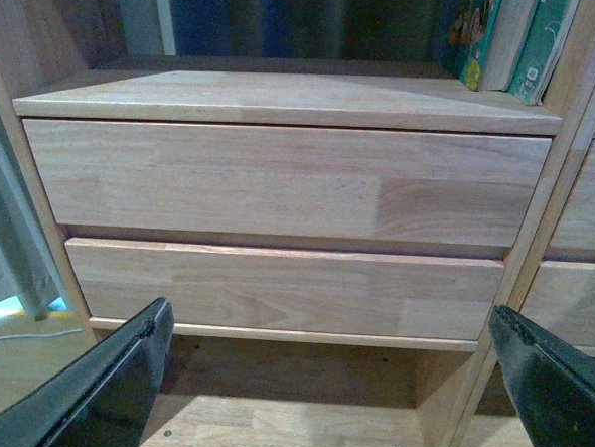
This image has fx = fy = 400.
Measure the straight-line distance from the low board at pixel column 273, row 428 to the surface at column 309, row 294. 42.2 cm
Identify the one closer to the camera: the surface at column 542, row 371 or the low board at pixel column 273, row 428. the surface at column 542, row 371
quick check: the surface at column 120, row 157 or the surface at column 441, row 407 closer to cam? the surface at column 120, row 157
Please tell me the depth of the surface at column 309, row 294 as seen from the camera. 51.7 cm
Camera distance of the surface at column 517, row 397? 9.0 cm
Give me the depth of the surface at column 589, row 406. 7.1 cm
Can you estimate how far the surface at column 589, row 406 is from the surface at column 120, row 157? 45.1 cm
